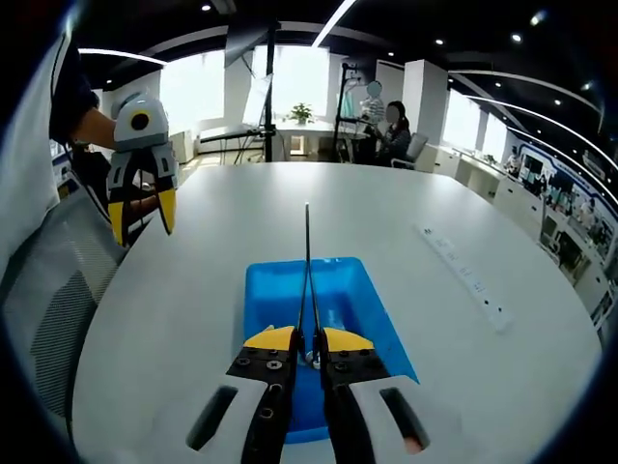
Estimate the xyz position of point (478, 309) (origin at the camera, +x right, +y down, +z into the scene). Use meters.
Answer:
(0.249, 0.109, 0.211)

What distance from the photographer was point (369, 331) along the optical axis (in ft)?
0.591

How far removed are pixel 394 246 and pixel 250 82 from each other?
437.4 centimetres

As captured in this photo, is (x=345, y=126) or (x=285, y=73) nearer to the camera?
(x=345, y=126)

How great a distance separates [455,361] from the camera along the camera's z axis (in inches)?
6.11

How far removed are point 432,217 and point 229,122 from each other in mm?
4345

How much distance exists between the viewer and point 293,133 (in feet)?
6.573

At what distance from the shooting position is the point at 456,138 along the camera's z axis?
353.5 cm

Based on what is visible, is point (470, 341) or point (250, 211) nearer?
point (470, 341)

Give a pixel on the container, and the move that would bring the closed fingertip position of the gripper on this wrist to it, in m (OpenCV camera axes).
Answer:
[266, 301], offset (-0.054, 0.011, 0.094)

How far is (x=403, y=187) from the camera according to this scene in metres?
0.599

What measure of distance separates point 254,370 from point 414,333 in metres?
0.203

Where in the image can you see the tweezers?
(307, 272)

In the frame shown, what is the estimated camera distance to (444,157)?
8.032 ft

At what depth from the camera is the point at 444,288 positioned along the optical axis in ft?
0.820

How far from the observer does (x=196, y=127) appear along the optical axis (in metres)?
3.416

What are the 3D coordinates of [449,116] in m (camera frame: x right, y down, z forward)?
(3.190, -2.746, 3.260)

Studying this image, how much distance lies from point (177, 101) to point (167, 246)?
4.653 metres

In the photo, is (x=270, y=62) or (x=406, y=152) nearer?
(x=270, y=62)
